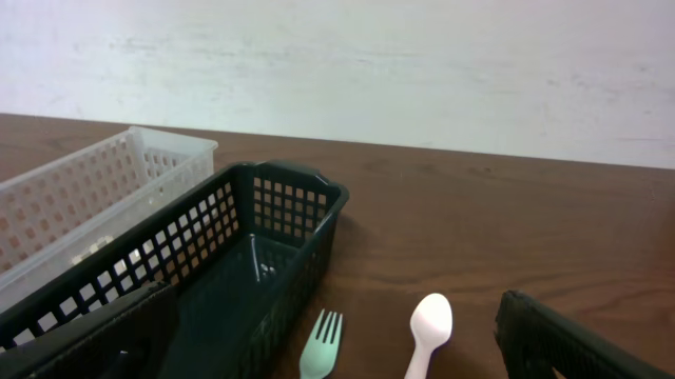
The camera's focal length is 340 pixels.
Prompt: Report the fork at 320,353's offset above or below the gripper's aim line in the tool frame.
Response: down by 15.5 cm

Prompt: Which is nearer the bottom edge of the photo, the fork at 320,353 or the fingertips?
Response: the fork at 320,353

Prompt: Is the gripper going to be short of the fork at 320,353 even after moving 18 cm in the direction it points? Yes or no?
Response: no

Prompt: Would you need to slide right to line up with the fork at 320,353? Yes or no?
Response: no

